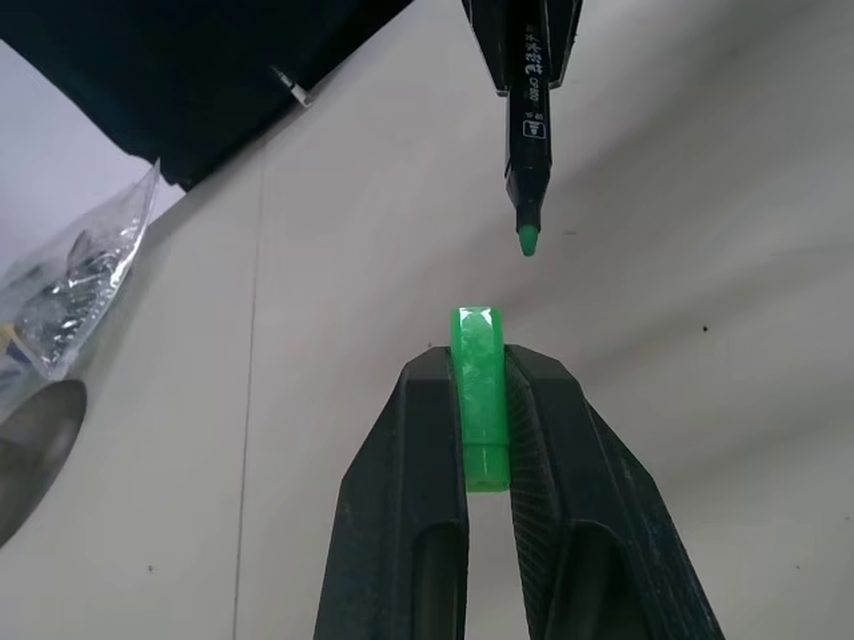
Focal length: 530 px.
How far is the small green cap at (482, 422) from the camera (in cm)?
9.5
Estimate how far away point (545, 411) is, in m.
0.073
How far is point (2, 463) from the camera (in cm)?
46.1
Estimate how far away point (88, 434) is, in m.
0.439
